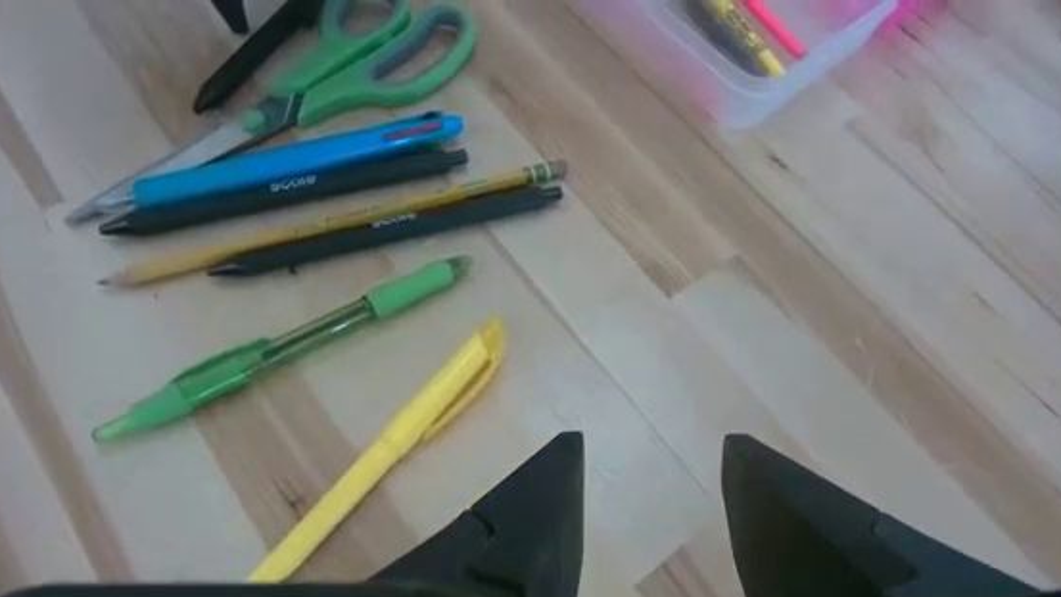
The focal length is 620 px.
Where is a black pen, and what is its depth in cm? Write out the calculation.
Pixel: (384, 171)
Opposite edges: (100, 231), (465, 155)
Apparent size = sqrt((465 - 100)^2 + (231 - 155)^2) = 373 px
Actual size: about 14.5 cm
Depth = focal length * actual size / apparent size = 620 * 14.5 / 373 = 24.1 cm
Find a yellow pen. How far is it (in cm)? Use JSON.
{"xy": [461, 381], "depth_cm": 23.1}
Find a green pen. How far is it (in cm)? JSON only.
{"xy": [221, 375], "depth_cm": 21.8}
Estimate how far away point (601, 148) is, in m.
0.30
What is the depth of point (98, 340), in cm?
22.4
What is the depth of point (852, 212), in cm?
31.0
